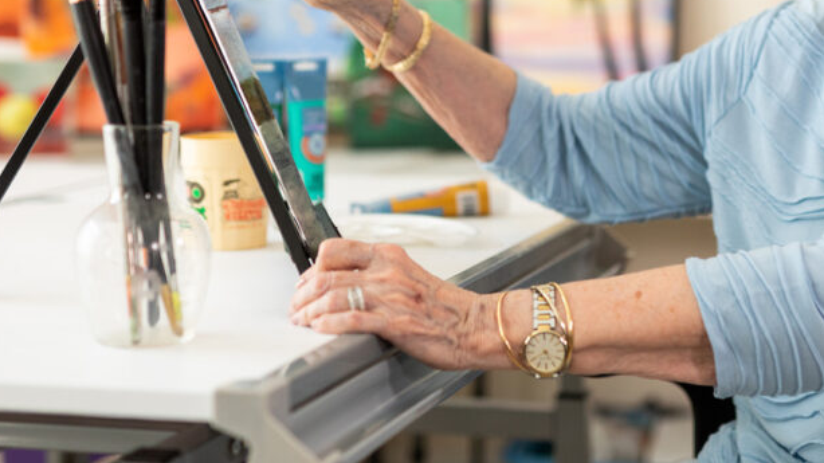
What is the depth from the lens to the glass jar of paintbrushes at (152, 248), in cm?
92.8
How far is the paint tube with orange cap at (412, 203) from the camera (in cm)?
151.6
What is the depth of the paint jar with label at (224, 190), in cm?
128.6
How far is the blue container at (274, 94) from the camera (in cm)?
139.1
